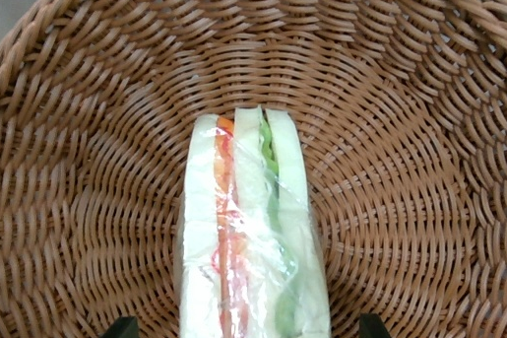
the on-screen vertical direction for getting the sandwich to the basket at (470, 166) is up
To place the sandwich at the basket at (470, 166), the robot would have to move it horizontally to the right in the image.
